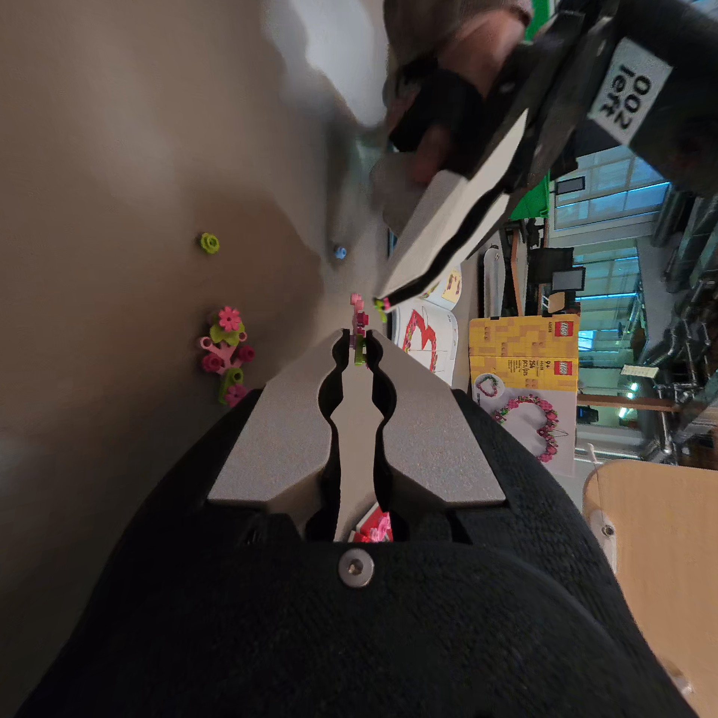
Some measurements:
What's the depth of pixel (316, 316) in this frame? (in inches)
7.0 in
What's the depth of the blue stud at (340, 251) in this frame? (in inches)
7.5 in
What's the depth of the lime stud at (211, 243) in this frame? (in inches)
4.8 in
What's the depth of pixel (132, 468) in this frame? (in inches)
4.0 in
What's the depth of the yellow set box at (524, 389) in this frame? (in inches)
17.7 in
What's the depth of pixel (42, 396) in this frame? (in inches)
3.3 in
